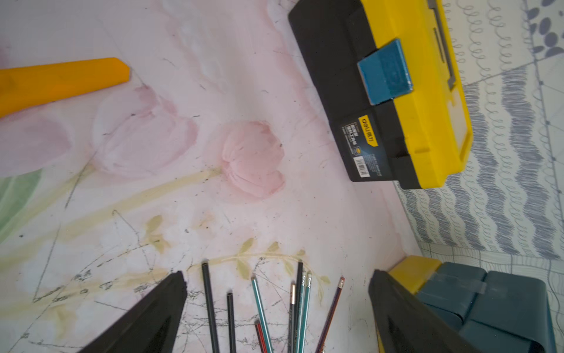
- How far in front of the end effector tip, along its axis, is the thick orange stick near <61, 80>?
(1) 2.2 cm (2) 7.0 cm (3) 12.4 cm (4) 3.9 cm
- (3) 12.4 cm
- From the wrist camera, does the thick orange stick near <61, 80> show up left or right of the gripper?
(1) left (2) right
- (1) left
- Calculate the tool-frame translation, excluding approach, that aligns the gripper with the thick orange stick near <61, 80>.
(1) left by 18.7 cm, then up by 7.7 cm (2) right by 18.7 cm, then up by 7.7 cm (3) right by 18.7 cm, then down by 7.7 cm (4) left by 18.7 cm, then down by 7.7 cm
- (1) left by 18.7 cm, then up by 7.7 cm
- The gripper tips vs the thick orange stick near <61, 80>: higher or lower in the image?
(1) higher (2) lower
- (2) lower
